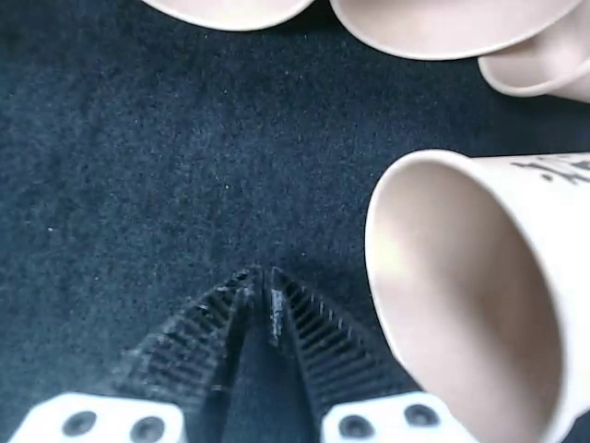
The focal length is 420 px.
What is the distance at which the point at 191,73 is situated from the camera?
0.441 ft

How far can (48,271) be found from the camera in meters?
0.128

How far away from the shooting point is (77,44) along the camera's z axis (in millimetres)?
131

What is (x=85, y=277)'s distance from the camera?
12.9cm

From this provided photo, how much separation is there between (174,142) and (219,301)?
5.4 centimetres

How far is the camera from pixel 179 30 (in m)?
0.135

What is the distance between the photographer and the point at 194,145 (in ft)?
0.438

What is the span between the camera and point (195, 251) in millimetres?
132

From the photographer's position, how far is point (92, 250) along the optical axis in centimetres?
12.9

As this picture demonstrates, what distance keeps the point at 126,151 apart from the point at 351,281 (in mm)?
82

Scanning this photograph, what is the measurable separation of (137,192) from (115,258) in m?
0.022

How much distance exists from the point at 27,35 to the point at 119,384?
11.1cm

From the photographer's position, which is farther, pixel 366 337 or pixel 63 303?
pixel 63 303

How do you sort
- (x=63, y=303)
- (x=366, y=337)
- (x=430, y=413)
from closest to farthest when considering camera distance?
(x=430, y=413)
(x=366, y=337)
(x=63, y=303)

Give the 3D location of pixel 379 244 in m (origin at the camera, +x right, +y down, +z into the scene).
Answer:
(0.027, 0.008, 0.125)

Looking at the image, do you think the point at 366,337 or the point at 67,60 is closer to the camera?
the point at 366,337

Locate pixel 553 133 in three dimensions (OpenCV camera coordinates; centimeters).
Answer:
(9.2, -2.9, 14.7)
